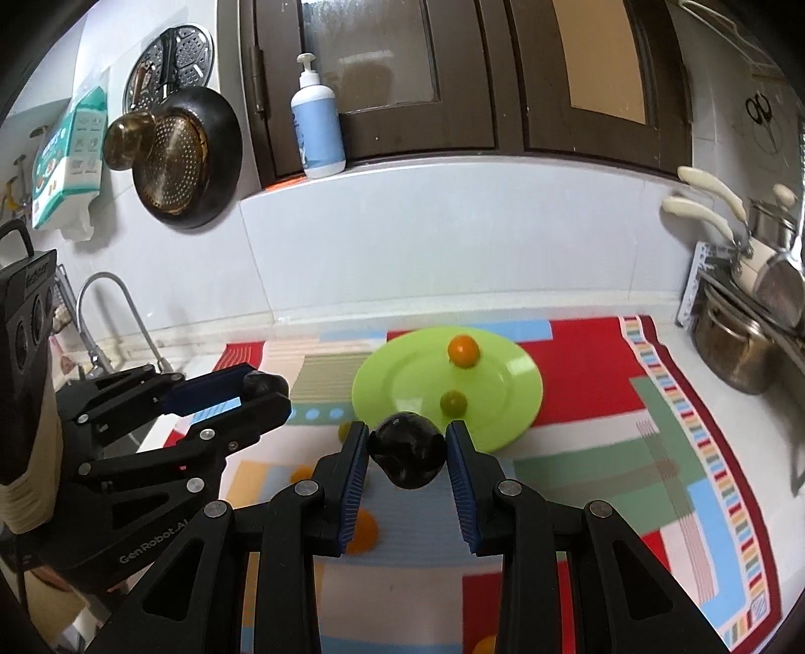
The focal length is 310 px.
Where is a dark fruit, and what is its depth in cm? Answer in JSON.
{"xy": [406, 445], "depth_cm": 11.0}
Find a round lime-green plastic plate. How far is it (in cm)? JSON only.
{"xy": [409, 373], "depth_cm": 39.1}
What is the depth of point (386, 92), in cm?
33.6
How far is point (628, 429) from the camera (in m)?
0.27
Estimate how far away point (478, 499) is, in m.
0.07
